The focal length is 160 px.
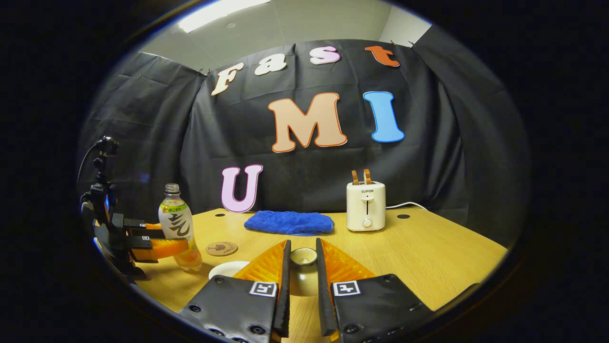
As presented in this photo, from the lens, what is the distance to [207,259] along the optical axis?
272 mm

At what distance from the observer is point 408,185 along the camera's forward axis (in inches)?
24.20

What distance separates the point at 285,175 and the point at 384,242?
59.8 cm

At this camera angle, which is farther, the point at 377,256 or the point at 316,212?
the point at 316,212

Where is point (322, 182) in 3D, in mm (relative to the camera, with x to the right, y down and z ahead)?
(84, 39, 764)

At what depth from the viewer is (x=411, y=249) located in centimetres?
26.3

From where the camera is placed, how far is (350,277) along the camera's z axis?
0.229 feet

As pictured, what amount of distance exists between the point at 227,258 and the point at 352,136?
2.449 feet

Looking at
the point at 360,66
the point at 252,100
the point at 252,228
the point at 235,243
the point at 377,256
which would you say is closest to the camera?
the point at 377,256

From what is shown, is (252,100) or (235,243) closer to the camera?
(235,243)

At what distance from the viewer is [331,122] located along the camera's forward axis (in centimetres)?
72.7

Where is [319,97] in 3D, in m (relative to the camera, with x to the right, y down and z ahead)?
(0.077, -0.484, 0.741)

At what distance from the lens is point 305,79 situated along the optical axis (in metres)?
0.775

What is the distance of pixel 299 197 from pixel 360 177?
13.03 inches

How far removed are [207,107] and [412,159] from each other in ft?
4.824

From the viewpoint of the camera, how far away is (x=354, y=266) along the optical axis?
83 mm

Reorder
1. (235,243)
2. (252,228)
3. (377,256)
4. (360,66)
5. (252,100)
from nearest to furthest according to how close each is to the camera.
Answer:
(377,256) → (235,243) → (252,228) → (360,66) → (252,100)

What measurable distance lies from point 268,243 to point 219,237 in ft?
0.609

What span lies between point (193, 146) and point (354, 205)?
120.6 centimetres

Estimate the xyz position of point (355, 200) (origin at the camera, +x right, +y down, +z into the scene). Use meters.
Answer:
(0.153, 0.087, 0.449)

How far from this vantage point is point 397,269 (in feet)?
0.668

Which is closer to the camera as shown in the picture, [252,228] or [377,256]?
[377,256]

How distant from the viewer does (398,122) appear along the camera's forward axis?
615 millimetres
